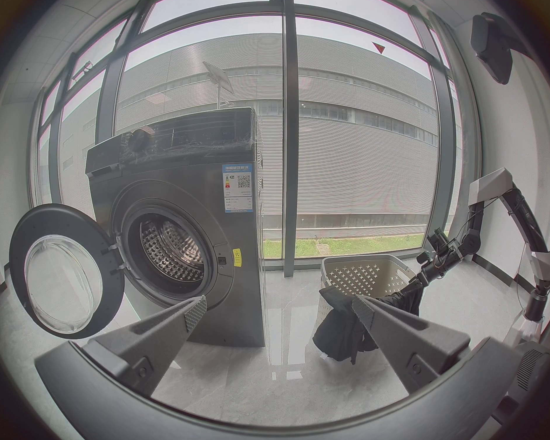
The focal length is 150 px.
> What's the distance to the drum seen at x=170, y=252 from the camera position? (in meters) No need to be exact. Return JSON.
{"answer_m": 0.57}
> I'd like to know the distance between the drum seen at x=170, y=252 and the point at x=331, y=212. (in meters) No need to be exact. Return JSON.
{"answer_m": 0.99}
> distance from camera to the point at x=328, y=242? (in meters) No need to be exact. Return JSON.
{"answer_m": 1.12}
